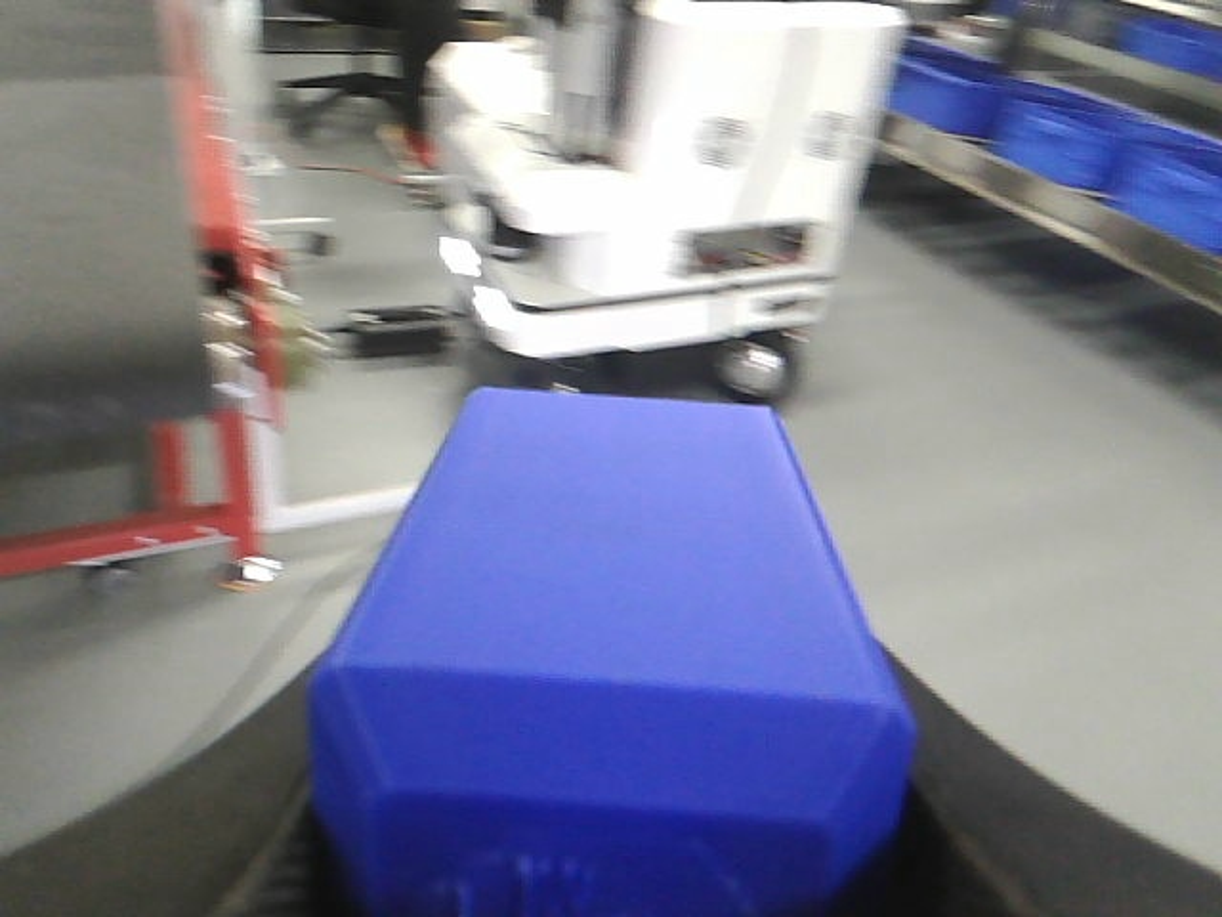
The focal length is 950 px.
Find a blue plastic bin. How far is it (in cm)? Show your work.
Location: (611, 575)
Edge pixels: (325, 653), (883, 653)
Apparent span = 883 - 325 = 558 px
True span ≈ 4.8 cm
Distance from the camera = focal length × true span / apparent span = 950 × 4.8 / 558 = 8.2 cm
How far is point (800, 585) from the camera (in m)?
0.090
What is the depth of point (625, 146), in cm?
173.3
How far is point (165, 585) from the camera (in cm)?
153.6
